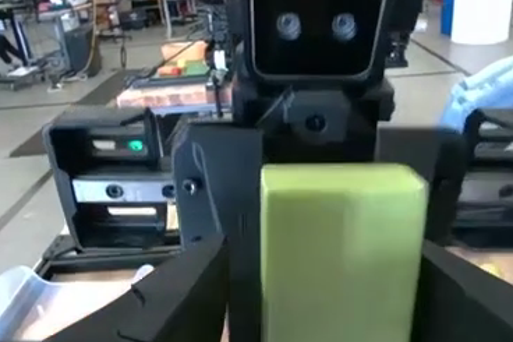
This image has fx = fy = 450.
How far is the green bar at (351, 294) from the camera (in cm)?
8.7
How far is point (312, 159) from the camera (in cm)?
16.6
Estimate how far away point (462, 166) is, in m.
0.144
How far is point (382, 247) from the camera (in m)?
0.083
